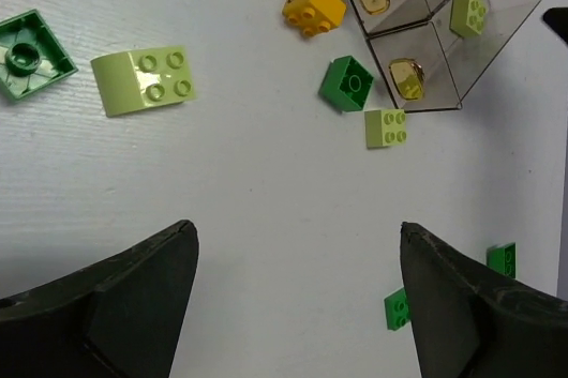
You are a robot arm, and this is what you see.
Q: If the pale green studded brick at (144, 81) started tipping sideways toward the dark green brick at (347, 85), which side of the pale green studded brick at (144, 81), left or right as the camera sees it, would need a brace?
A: right
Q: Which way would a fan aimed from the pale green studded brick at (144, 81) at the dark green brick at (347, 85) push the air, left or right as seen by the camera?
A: right
